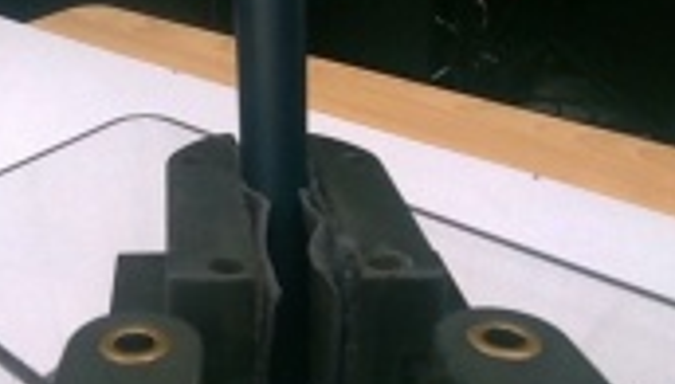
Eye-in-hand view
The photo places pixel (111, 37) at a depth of 55.0 centimetres.
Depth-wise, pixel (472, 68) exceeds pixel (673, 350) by 179.5 centimetres.
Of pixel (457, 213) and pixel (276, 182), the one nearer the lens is pixel (276, 182).
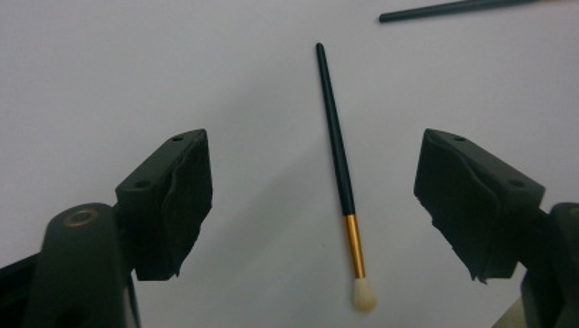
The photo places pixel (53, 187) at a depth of 18.6 centimetres.
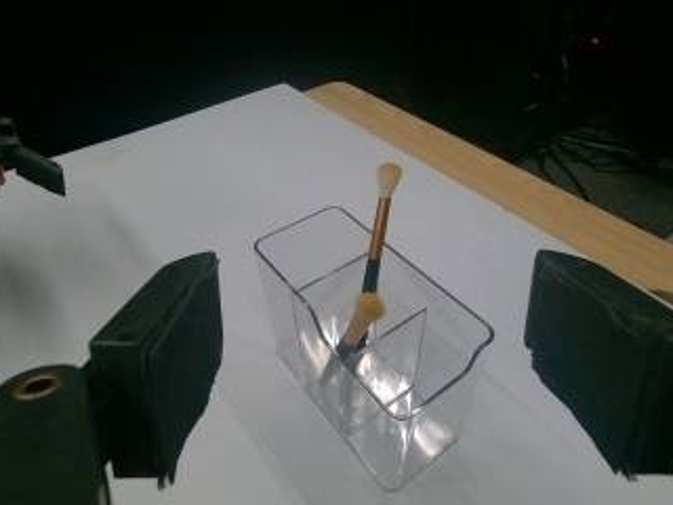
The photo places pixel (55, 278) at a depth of 39.1 centimetres.
